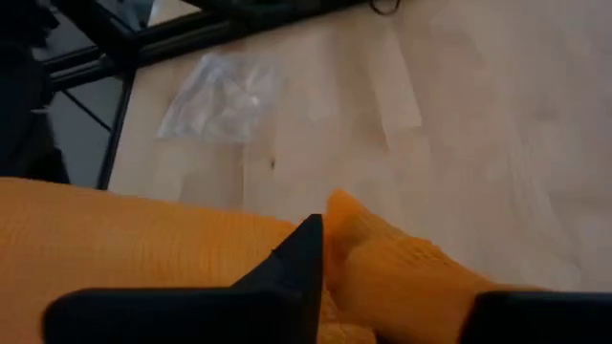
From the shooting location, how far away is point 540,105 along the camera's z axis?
318 millimetres

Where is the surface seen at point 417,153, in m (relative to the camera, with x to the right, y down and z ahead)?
(0.116, -0.021, 0.330)

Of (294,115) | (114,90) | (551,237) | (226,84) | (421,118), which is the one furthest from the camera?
(114,90)

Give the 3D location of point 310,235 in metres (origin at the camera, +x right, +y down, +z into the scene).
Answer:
(0.000, 0.017, 0.087)

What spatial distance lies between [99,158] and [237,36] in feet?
0.911

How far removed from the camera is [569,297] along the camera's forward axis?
35 mm

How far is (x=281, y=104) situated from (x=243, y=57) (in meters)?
0.121

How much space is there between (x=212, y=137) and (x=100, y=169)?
181 mm

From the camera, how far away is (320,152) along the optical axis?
1.186ft

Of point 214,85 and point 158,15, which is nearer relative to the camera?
point 214,85

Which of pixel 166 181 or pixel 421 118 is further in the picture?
pixel 166 181

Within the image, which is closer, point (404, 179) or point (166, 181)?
point (404, 179)

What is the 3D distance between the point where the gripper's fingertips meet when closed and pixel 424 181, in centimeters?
23.2

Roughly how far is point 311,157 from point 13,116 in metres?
0.258

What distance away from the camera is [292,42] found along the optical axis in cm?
45.5

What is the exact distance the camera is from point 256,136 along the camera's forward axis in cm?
39.7

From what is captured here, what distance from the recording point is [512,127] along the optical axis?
316mm

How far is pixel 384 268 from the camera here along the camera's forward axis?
8.2 centimetres

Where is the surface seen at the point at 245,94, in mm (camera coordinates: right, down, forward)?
(-89, -111, 434)

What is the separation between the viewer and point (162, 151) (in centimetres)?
42.9

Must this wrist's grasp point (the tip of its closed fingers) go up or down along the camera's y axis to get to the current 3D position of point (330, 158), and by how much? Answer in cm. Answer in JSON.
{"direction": "up", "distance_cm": 3.6}

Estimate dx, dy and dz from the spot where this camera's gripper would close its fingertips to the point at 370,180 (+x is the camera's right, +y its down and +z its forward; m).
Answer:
(0.055, -0.011, 0.221)

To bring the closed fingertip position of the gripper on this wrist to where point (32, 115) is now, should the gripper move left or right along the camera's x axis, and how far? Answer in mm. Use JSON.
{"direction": "left", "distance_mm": 154}

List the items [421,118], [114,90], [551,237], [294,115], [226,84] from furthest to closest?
[114,90] > [226,84] > [294,115] > [421,118] > [551,237]

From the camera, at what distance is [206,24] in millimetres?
502

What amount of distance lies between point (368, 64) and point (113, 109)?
1.339 feet

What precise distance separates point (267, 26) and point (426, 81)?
259mm
